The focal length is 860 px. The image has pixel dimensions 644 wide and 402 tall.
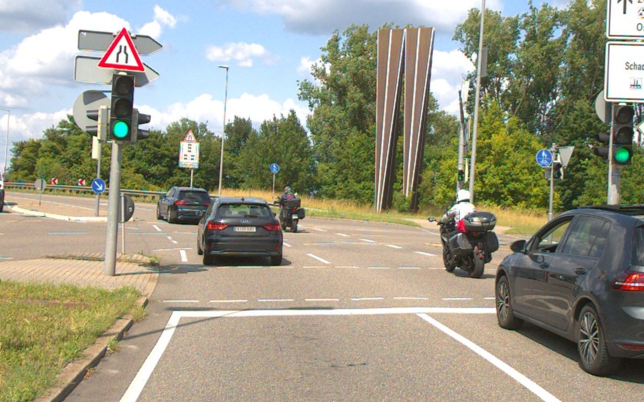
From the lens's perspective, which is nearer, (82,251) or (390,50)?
(82,251)

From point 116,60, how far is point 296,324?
22.9 ft

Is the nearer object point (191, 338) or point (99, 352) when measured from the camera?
point (99, 352)

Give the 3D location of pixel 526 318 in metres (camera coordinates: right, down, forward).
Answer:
(2.32, 1.27, 9.80)

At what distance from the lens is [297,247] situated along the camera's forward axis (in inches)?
985

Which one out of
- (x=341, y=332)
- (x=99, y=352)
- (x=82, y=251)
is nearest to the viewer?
(x=99, y=352)

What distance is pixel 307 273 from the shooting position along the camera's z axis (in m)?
17.1

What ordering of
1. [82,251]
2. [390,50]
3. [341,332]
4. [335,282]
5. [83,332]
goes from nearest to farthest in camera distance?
1. [83,332]
2. [341,332]
3. [335,282]
4. [82,251]
5. [390,50]

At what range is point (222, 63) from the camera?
56.2m

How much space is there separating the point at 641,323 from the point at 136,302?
6606mm

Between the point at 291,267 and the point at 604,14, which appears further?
the point at 291,267

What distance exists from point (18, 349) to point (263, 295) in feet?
19.6

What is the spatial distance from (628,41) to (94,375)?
13208 millimetres

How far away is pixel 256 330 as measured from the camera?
9.96 meters

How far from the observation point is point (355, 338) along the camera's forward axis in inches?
371

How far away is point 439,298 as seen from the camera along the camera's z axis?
521 inches

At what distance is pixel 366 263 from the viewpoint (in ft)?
64.6

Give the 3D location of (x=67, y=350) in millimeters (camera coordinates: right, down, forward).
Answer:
(-2288, 1280, 7745)

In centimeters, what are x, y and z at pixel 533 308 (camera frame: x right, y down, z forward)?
(239, 116, 977)

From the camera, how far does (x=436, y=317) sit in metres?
11.0

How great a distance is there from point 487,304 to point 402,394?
19.8 ft

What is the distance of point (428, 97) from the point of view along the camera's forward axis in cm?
5724

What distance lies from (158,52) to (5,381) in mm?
9957
